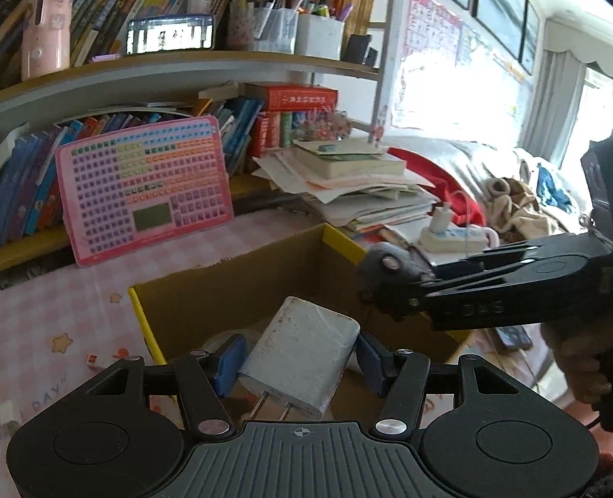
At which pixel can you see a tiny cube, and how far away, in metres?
(91,357), 0.264 metres

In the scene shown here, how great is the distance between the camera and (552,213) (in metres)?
1.86

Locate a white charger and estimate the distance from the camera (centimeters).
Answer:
(302, 350), 12.5 centimeters

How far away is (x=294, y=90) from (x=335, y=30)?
0.640ft

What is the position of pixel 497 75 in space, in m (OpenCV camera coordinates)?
(1.353, -1.262, 1.576)

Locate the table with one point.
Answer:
(39, 310)

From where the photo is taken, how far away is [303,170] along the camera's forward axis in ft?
1.97

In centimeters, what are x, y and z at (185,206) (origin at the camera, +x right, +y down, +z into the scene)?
(-22.3, -8.0, 52.6)

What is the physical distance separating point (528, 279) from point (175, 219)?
535 millimetres

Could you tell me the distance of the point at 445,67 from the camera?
123.8 cm

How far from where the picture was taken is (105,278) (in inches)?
16.11

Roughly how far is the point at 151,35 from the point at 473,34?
1.73 meters

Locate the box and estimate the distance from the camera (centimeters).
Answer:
(237, 282), 32.1 centimeters

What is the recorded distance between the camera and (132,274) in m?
0.43

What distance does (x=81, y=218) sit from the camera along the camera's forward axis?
0.41 m

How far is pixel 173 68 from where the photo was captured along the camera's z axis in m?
0.49

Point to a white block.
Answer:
[7, 412]

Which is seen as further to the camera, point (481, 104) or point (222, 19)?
point (481, 104)

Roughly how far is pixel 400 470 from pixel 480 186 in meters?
1.66

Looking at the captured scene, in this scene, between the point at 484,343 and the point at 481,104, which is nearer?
the point at 484,343

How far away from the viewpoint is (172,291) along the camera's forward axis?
27.1 cm

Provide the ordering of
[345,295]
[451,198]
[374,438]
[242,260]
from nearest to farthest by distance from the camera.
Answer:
[374,438]
[242,260]
[345,295]
[451,198]
